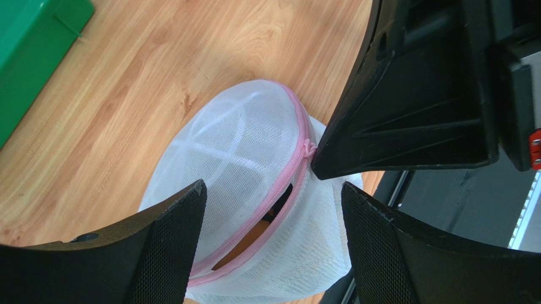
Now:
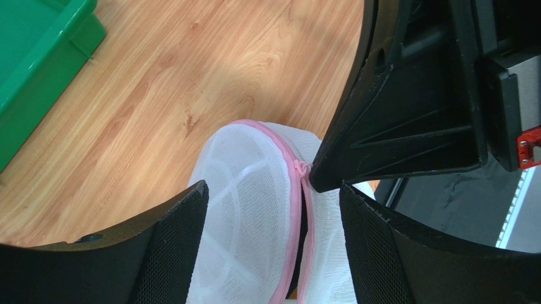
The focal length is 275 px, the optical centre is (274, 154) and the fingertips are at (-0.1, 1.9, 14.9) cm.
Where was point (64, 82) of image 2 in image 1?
[53, 62]
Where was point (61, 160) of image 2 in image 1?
[55, 145]
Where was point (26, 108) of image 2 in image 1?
[13, 90]
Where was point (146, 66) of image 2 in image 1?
[139, 43]
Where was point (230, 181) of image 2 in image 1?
[229, 157]
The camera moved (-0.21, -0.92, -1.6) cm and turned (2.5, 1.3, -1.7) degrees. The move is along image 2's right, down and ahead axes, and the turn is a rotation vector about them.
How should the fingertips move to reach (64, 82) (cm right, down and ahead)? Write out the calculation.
Same point in image 1: (53, 62)
Lens distortion: small
With the camera's turn undone = (53, 62) rotated by (-2.5, -1.3, 1.7) degrees = (48, 67)
Parallax in x = 48 - 64 = -16 px
Pixels from centre = 48 - 274 = -226 px
Depth = (focal length × move right - pixels from centre × move ahead) / parallax = (275 × (-0.21) - (-226) × (-1.6)) / (-16) = (-57.75 - 361.6) / (-16) = -419.35 / (-16) = 26.2 cm
Right of the camera ≈ -20.2 cm
Down from the camera ≈ -7.0 cm
Offset = (right, down, depth) - fingertips = (-20.2, -7.0, 26.2) - (-0.1, 1.9, 14.9) = (-20.1, -8.9, 11.3) cm
Between the fingers? no
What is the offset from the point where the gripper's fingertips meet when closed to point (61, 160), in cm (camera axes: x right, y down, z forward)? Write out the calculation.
Same point in image 1: (55, 145)
Lens distortion: small
With the camera's turn undone = (55, 145) rotated by (-2.5, -1.3, 1.7) degrees = (45, 150)
Parallax in x = 45 - 61 = -16 px
Pixels from centre = 45 - 274 = -229 px
Depth = (focal length × move right - pixels from centre × move ahead) / parallax = (275 × (-0.21) - (-229) × (-1.6)) / (-16) = (-57.75 - 366.4) / (-16) = -424.15 / (-16) = 26.5 cm
Right of the camera ≈ -20.8 cm
Down from the camera ≈ 0.6 cm
Offset = (right, down, depth) - fingertips = (-20.8, 0.6, 26.5) - (-0.1, 1.9, 14.9) = (-20.7, -1.3, 11.6) cm
Between the fingers? no
